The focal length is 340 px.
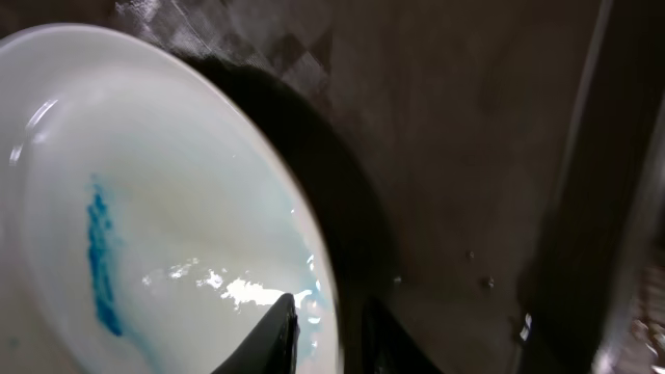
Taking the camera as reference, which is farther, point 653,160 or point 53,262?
point 53,262

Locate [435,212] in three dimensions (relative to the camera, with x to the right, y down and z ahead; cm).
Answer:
(3.2, 0.8, 10.3)

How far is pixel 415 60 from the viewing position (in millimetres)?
97

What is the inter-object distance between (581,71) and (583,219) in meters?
0.039

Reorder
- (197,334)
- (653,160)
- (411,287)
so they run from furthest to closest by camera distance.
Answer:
(197,334), (411,287), (653,160)

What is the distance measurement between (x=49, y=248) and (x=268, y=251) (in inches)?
4.46

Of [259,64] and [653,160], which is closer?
[653,160]

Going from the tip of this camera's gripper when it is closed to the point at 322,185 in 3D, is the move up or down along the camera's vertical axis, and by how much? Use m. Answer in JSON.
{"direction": "up", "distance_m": 0.035}

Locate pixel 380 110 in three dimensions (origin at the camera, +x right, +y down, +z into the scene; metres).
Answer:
(0.016, -0.023, 0.103)

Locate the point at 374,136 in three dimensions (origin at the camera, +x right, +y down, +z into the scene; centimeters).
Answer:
(1.4, -1.5, 10.4)

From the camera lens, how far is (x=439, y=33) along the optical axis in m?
0.094

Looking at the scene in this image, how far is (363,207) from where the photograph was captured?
0.110m

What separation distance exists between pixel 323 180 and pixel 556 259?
0.072 meters

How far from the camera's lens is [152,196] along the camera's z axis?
0.127 meters

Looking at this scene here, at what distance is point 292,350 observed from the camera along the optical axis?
0.284ft

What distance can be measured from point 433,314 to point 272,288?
0.180 feet

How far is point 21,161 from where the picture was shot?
146 mm

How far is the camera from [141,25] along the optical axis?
0.124 meters

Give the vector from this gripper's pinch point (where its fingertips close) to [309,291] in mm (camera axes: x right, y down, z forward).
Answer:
(-7, 1, 19)

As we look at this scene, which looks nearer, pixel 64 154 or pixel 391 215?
pixel 391 215

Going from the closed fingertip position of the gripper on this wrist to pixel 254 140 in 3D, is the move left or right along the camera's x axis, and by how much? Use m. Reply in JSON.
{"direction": "left", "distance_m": 0.024}

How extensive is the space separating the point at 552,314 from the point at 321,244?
0.071 metres

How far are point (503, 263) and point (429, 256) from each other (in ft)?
0.069

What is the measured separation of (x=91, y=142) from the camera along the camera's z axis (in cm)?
13.0

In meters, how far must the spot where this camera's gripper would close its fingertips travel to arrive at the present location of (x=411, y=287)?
0.031

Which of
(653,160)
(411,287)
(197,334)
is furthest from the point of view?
(197,334)

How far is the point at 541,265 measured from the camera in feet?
0.315
